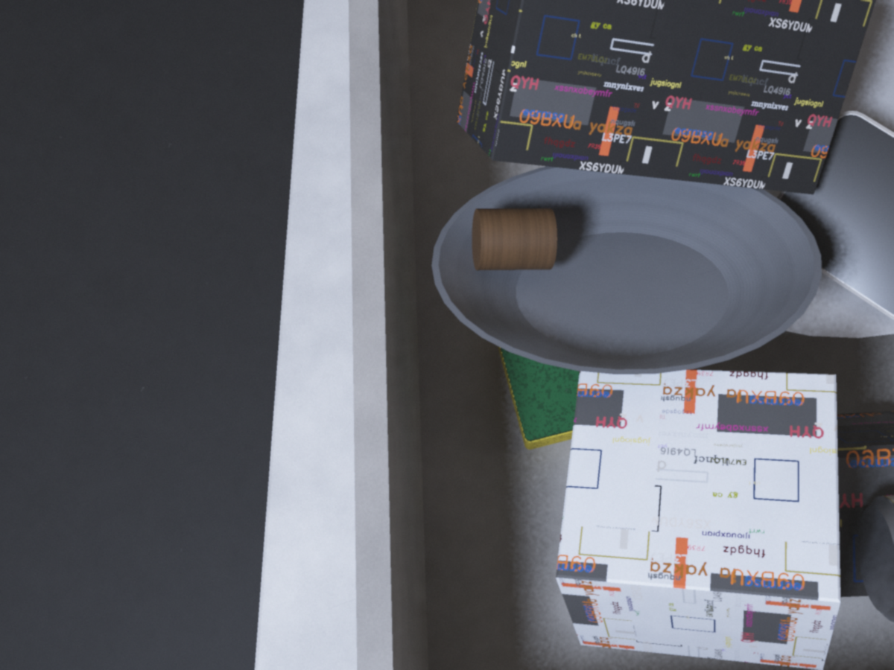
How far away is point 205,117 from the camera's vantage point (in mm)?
1552

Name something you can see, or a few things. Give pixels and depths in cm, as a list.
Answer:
- box (704, 515): 39.5 cm

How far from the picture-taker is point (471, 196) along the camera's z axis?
0.64 m

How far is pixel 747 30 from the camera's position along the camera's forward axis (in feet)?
1.55

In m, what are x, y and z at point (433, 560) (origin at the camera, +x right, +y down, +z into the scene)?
(-0.007, 0.121, 0.580)

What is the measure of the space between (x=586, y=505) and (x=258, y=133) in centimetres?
122.7

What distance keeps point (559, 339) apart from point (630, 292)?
0.05 meters

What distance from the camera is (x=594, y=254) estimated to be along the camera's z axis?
0.52 metres

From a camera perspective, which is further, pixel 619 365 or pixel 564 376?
pixel 564 376

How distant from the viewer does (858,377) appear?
0.60 m

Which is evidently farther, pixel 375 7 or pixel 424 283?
pixel 424 283

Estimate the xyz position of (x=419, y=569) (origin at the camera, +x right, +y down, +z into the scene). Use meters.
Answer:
(-0.014, 0.118, 0.546)

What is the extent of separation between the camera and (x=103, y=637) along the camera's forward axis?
1.34m

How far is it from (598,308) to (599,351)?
0.03 metres

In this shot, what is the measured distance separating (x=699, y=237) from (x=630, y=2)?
119 millimetres

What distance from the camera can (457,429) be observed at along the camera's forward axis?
1.973 feet

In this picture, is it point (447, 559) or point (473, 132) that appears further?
point (447, 559)

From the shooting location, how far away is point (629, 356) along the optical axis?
0.46 metres
